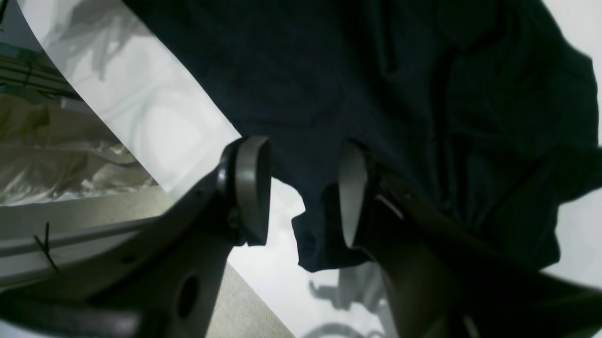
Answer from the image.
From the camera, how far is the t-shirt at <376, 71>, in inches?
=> 9.0 inches, roughly.
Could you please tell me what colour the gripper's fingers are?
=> Black
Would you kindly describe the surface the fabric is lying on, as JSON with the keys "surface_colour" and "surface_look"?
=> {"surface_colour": "white", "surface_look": "flat and smooth"}
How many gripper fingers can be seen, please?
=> Two
